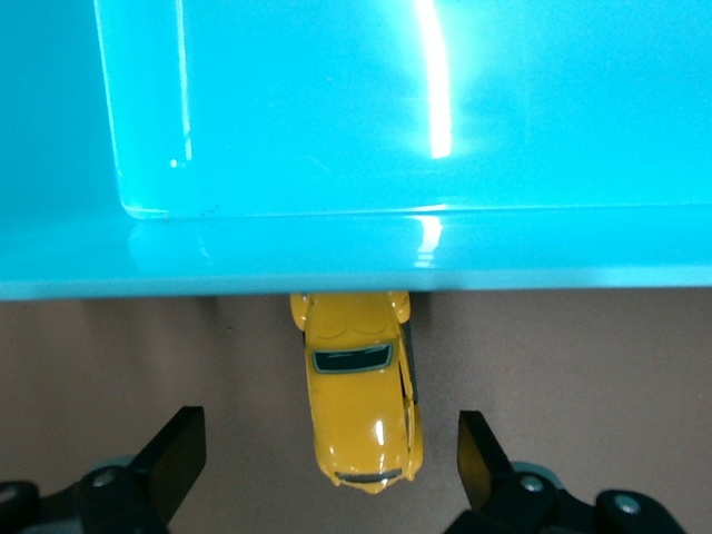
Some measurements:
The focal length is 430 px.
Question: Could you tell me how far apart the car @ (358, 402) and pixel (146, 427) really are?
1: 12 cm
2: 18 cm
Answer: 1: 12 cm

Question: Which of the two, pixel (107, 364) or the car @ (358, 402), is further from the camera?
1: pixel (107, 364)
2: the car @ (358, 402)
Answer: 1: pixel (107, 364)

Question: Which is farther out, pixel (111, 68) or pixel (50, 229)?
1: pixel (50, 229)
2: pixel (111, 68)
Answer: 2: pixel (111, 68)

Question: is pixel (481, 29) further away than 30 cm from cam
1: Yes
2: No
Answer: 2: No

